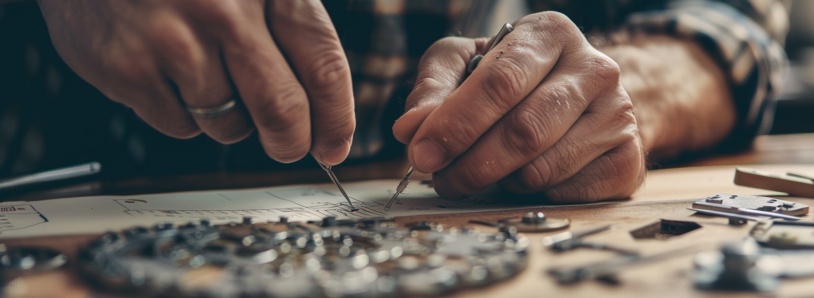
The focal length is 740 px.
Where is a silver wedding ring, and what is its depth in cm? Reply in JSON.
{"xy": [212, 110], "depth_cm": 29.6}
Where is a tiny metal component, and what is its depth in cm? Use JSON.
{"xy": [751, 204], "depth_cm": 29.5}
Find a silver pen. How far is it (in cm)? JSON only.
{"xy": [469, 72], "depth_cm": 35.7}
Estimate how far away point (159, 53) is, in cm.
27.1
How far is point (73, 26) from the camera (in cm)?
29.2
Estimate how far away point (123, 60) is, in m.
0.273
